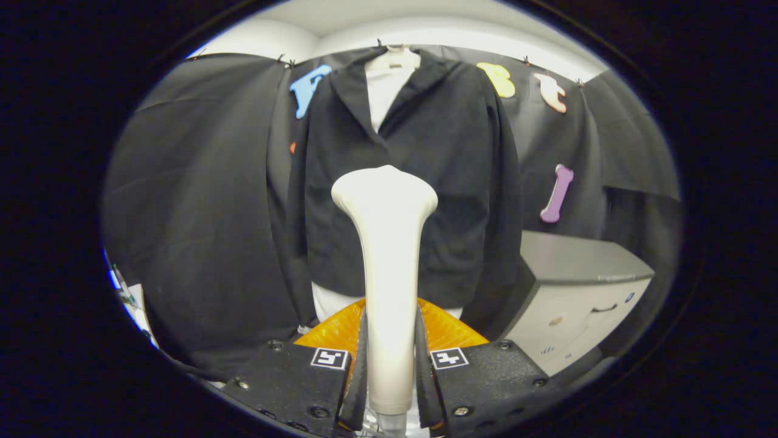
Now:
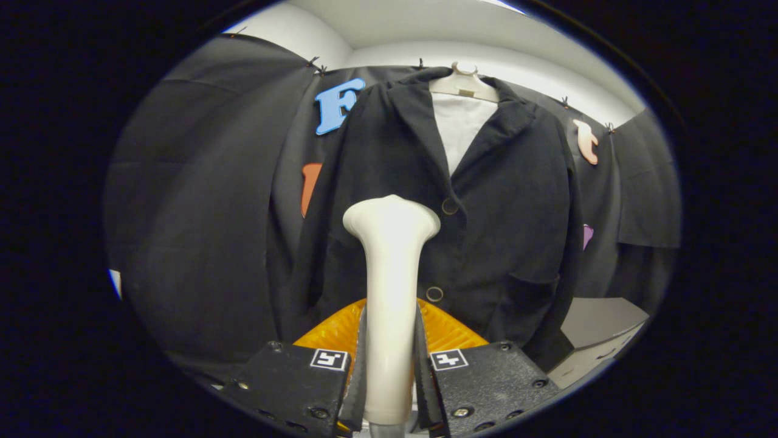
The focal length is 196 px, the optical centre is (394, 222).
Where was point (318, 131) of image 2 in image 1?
[297, 115]
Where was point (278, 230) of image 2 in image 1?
[279, 205]
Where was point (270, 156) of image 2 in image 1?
[260, 144]
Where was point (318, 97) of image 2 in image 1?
[292, 87]
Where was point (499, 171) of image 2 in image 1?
[415, 118]
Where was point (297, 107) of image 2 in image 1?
[275, 100]
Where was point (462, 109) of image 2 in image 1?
[389, 79]
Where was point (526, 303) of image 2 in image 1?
[458, 219]
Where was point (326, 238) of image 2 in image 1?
[304, 189]
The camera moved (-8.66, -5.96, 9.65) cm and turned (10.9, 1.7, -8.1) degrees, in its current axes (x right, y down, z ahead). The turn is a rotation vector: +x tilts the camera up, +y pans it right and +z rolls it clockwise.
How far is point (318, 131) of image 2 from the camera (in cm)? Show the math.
In image 1: (297, 115)
Lens distortion: too large to triangulate
Depth ≈ 71.2 cm
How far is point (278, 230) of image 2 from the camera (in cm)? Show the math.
In image 1: (279, 205)
Lens distortion: too large to triangulate
Depth ≈ 75.3 cm
